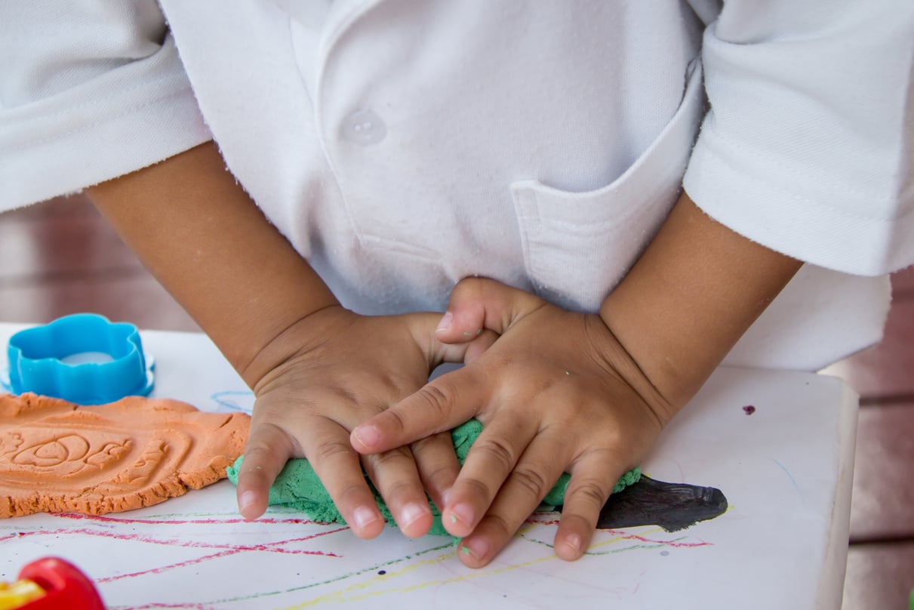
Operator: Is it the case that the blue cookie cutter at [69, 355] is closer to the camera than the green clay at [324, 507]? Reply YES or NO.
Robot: NO.
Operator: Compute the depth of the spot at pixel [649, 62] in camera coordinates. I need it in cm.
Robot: Roughly 55.5 cm from the viewpoint.
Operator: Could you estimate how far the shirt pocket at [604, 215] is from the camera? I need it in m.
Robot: About 0.565 m from the camera.
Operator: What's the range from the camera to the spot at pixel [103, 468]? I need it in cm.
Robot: Looks like 54.1 cm.
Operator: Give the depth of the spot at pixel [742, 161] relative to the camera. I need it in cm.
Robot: It's about 53.7 cm away.
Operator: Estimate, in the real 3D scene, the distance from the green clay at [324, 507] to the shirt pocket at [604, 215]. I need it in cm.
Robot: My estimate is 16.3 cm.
